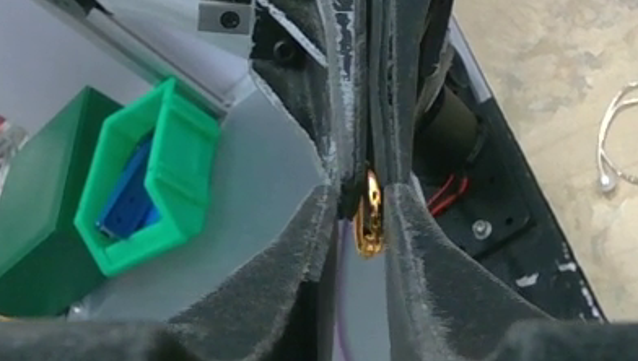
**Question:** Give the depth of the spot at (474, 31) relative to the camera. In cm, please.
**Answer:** 61.6

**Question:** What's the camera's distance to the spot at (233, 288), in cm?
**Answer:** 9.2

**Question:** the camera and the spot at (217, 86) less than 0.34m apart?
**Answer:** no

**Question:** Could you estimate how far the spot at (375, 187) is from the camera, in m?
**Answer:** 0.152

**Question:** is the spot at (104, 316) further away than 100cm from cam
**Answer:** no

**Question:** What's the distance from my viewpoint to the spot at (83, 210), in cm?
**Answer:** 75.0

